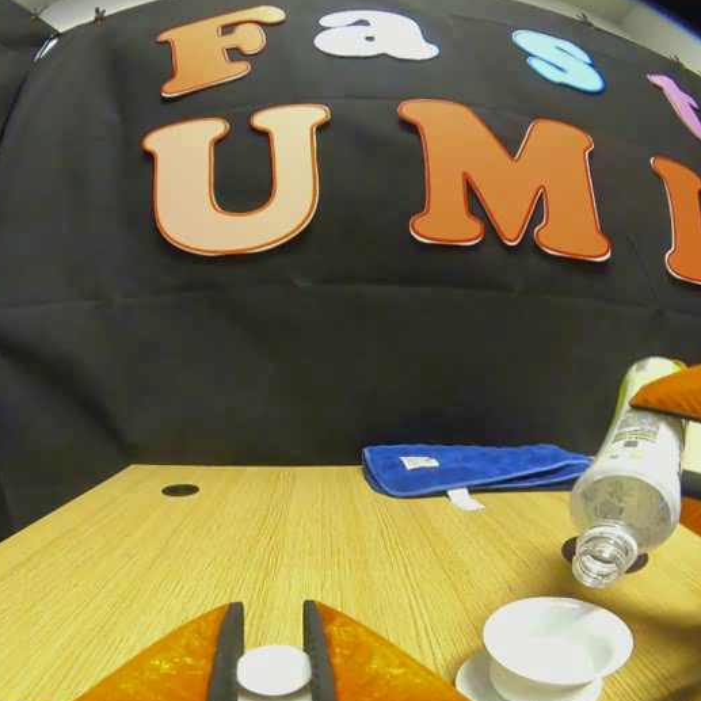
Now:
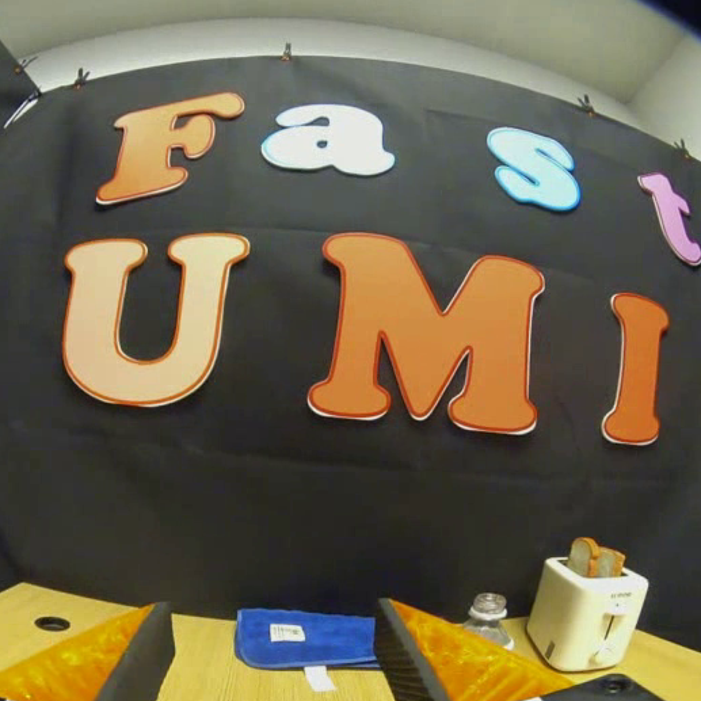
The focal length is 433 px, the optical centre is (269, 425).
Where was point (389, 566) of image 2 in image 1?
[499, 393]
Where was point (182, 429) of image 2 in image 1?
[291, 268]
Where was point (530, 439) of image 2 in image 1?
[608, 268]
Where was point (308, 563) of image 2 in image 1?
[429, 394]
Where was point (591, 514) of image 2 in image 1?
[669, 343]
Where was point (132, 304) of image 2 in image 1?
[222, 169]
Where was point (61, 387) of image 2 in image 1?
[158, 253]
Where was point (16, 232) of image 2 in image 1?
[82, 126]
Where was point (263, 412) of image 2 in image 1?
[367, 246]
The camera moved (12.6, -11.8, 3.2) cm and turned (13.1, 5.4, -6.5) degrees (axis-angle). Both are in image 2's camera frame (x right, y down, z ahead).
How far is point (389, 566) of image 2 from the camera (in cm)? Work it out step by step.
Match in image 1: (499, 393)
Lens distortion: too large to triangulate
Depth by eye ~ 60.5 cm
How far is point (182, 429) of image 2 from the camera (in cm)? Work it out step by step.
Match in image 1: (291, 268)
Lens distortion: too large to triangulate
Depth by eye ~ 63.8 cm
